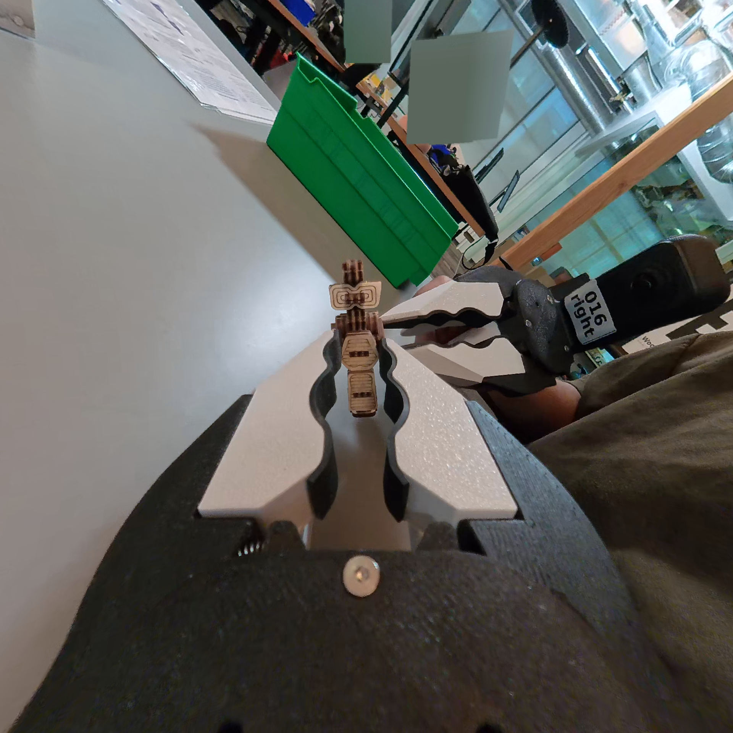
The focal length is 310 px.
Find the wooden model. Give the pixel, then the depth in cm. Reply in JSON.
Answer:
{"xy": [359, 357], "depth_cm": 15.0}

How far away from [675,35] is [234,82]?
459.1cm

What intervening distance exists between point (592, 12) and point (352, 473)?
5.759 meters

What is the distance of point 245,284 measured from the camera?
9.24 inches

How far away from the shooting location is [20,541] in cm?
9.6

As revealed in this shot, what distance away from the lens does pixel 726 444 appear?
0.622ft

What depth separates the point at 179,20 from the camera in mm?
440

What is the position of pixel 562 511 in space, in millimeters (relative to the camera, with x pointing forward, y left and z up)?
(64, -41, -30)

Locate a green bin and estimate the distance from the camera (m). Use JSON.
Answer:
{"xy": [357, 178], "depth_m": 0.396}

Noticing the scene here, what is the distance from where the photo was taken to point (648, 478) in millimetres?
206

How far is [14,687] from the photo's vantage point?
0.083 meters

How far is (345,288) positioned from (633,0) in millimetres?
5079

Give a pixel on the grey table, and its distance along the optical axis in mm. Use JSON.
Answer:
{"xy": [139, 277], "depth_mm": 175}

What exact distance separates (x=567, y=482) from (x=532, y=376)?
11.2 cm

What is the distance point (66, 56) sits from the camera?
9.21 inches

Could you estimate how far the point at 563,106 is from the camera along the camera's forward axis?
16.110ft

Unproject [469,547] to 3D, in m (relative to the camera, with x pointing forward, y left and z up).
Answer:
(0.062, -0.021, -0.037)

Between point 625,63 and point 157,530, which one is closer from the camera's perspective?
point 157,530

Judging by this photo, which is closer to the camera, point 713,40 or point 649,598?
point 649,598

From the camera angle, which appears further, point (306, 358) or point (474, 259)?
point (474, 259)
